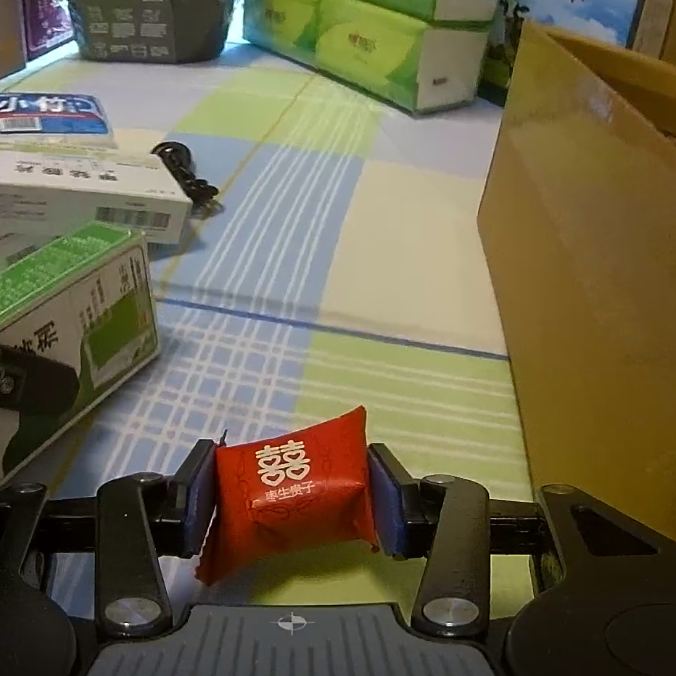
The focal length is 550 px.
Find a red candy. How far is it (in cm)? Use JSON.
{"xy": [298, 489], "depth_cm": 12.3}
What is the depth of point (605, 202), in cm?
14.6
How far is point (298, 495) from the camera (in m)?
0.122
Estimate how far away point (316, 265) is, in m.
0.276
